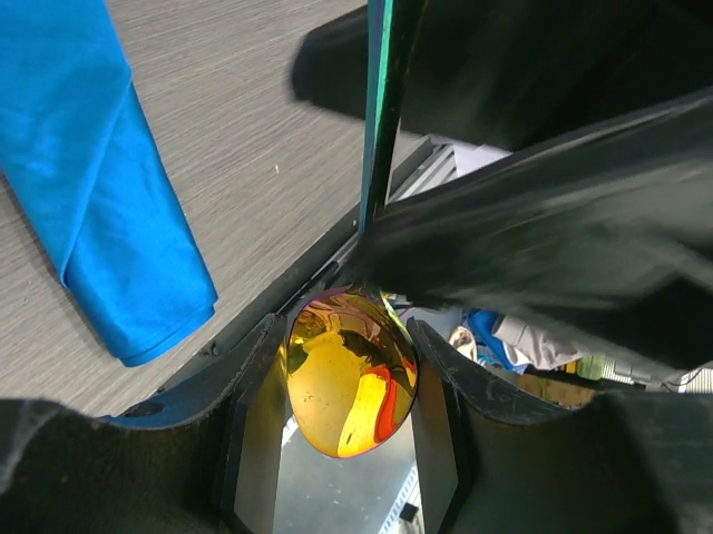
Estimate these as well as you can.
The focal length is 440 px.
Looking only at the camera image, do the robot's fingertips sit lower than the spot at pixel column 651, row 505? no
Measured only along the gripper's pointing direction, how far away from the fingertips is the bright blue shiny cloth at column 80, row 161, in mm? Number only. 134
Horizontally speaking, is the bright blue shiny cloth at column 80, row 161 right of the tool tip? no
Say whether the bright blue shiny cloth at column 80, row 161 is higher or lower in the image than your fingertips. higher
